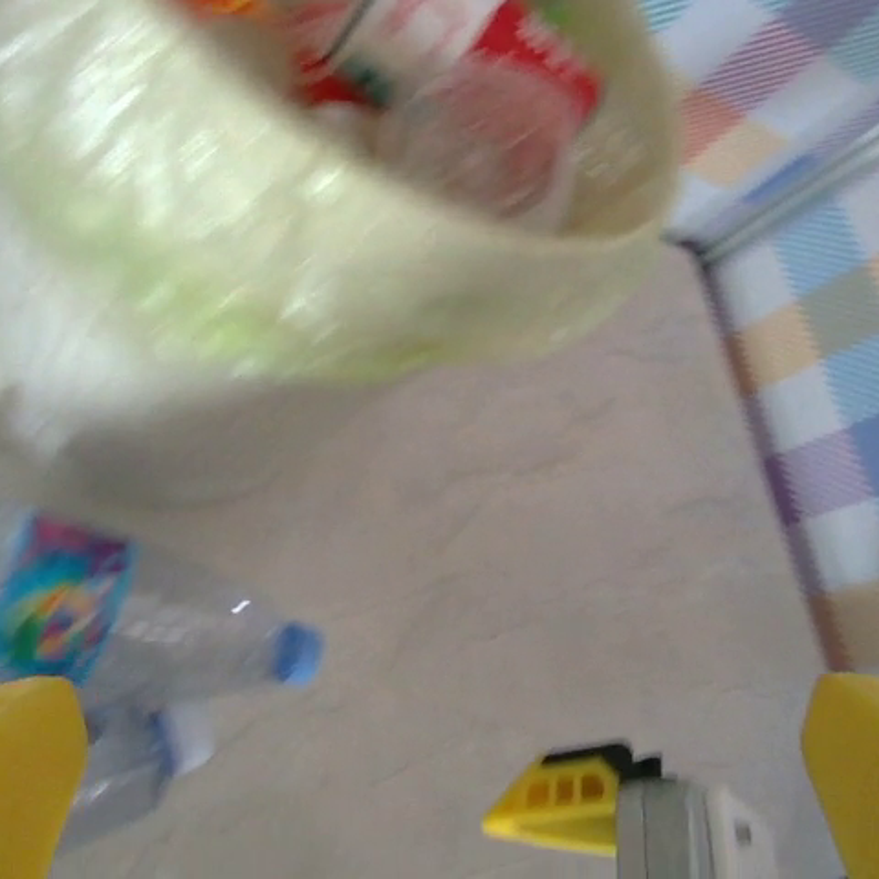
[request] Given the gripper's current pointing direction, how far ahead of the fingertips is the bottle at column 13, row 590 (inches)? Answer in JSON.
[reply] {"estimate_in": 6.7}
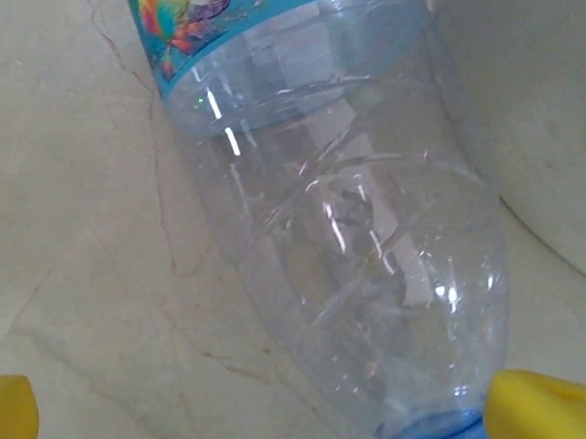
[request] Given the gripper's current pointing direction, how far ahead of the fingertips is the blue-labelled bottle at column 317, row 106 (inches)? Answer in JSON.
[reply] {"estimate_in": 1.3}
